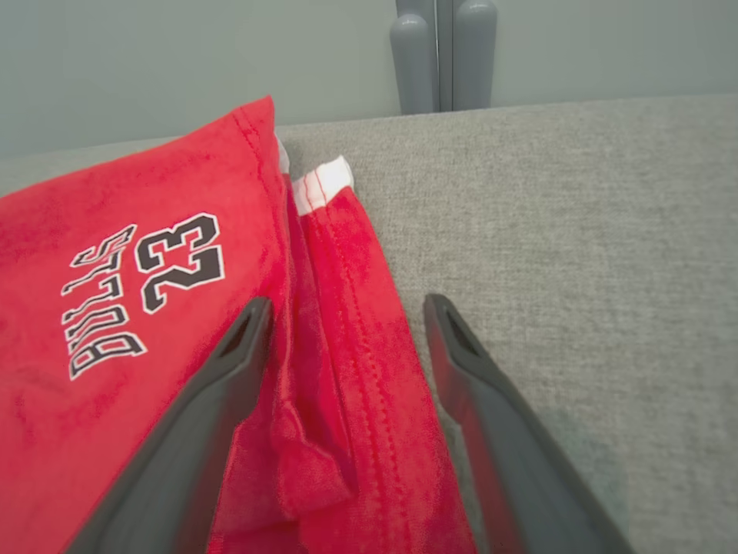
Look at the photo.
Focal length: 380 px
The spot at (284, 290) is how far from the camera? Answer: ~11 centimeters
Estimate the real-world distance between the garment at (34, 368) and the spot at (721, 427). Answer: ~19 centimeters
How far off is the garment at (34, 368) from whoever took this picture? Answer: ~12 centimeters
